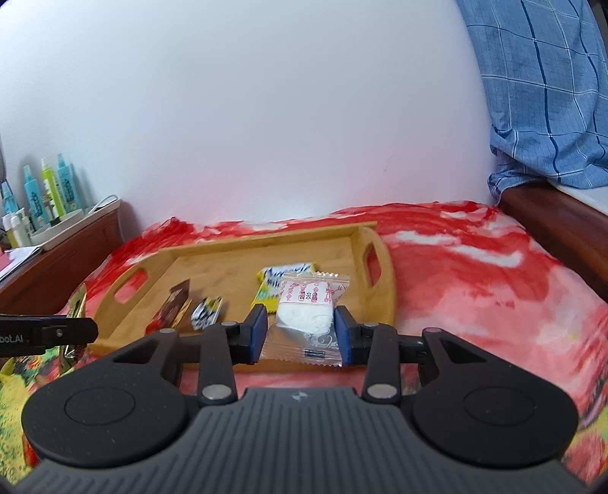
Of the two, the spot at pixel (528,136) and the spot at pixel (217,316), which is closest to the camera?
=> the spot at pixel (217,316)
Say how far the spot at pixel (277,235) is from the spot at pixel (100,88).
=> 68.9 cm
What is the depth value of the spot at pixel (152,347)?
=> 7.9 cm
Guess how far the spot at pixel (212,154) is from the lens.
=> 61.8 cm
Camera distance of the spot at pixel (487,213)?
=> 46.0 cm
